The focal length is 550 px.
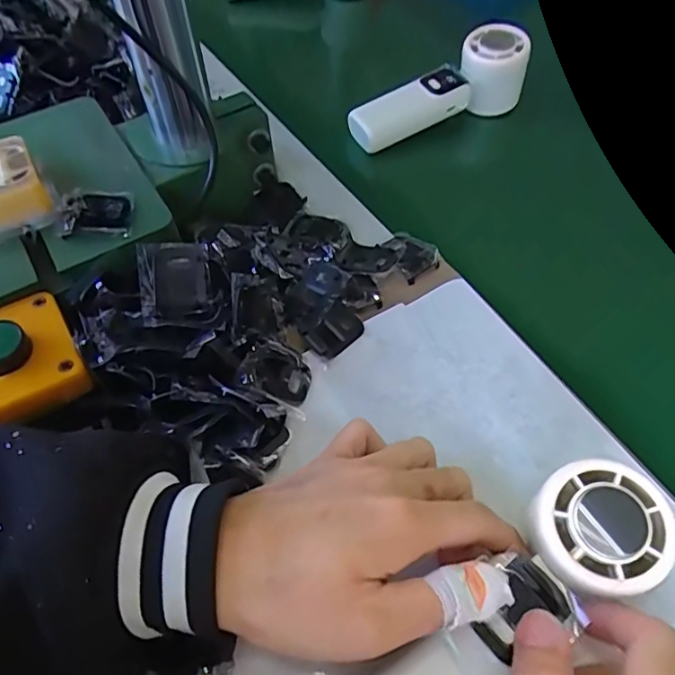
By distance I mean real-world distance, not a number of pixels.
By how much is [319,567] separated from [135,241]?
226 millimetres

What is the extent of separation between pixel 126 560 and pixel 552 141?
52.1 cm

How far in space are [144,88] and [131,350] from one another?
17.4 centimetres

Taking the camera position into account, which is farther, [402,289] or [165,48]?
[402,289]

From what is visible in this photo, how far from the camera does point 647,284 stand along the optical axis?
0.616 m

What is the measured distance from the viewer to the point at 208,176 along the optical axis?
374 millimetres

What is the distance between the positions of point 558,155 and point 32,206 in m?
0.473

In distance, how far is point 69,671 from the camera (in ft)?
0.742

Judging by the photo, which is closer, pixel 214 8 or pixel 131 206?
pixel 131 206

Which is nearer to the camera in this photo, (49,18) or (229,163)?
(229,163)

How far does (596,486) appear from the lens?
0.788ft

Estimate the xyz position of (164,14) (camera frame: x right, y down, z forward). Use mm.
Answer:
(-97, -182, 309)

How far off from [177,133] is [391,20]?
413mm

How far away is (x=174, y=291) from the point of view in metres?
0.320

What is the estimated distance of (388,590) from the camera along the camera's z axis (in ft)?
0.696

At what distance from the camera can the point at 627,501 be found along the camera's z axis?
0.237 metres

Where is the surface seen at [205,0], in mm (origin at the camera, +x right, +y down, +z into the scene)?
(-130, -330, 538)

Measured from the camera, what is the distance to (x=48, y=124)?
399 mm

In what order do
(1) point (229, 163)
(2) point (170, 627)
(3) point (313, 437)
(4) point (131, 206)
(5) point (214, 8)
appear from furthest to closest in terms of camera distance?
(5) point (214, 8), (1) point (229, 163), (4) point (131, 206), (3) point (313, 437), (2) point (170, 627)

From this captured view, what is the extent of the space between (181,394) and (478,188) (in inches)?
15.47

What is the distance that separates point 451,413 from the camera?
32.3 centimetres

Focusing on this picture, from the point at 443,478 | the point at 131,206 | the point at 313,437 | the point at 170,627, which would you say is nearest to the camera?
the point at 170,627

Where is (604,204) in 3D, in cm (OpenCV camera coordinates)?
(28.6, -14.3, 58.8)
